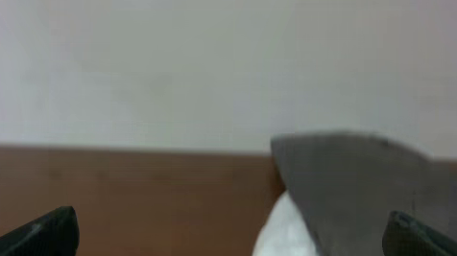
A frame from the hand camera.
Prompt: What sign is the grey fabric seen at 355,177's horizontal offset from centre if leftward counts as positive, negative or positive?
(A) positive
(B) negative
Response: (B)

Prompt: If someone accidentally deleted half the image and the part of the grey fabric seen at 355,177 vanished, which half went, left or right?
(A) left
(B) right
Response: (B)

